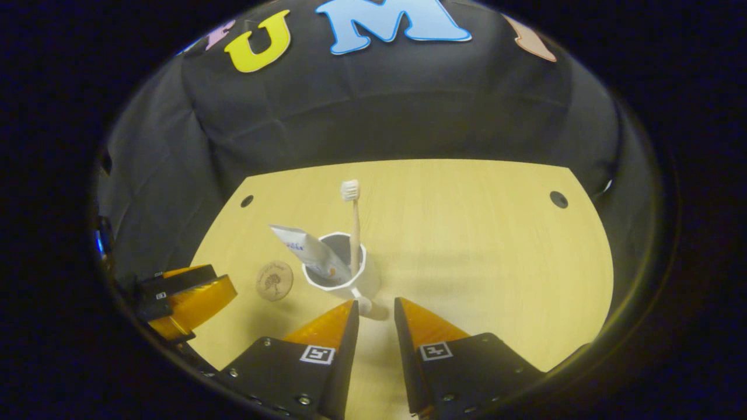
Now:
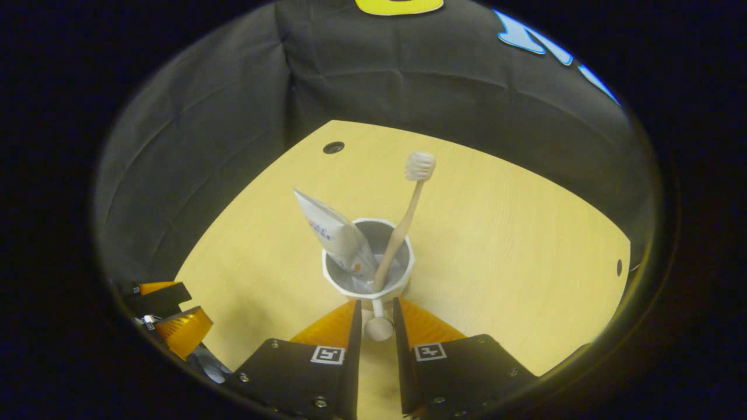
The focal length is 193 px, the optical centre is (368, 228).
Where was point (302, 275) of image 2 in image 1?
[241, 291]
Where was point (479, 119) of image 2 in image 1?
[346, 136]
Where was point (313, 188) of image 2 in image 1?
[238, 235]
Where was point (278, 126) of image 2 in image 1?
[214, 191]
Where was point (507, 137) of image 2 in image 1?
[374, 141]
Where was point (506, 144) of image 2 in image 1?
[376, 146]
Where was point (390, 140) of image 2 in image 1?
[282, 182]
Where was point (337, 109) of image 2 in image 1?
[250, 167]
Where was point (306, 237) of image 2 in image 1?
[238, 267]
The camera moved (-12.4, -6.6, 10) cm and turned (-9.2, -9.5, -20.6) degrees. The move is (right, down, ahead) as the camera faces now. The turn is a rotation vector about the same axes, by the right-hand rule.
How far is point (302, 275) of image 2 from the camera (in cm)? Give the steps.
Same point in image 1: (241, 291)
Lens distortion: too large to triangulate
Depth ≈ 22.8 cm
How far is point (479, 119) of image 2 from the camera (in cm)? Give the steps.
Same point in image 1: (346, 136)
Lens distortion: too large to triangulate
Depth ≈ 32.3 cm
